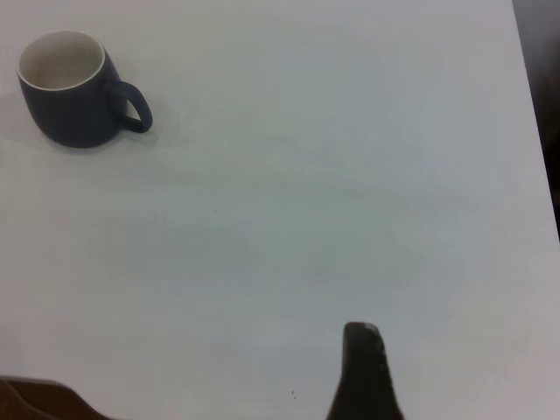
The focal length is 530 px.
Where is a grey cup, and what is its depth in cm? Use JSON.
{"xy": [74, 92], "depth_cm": 48.1}
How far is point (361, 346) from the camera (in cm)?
11.1
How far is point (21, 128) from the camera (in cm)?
56.6
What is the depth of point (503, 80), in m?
0.617
